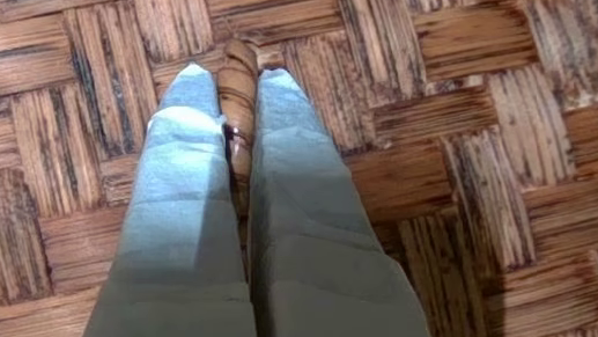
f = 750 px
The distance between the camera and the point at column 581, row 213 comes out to 156 millimetres.
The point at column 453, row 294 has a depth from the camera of 150 millimetres.
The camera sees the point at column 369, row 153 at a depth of 150 millimetres.
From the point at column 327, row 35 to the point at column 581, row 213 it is 59 millimetres.
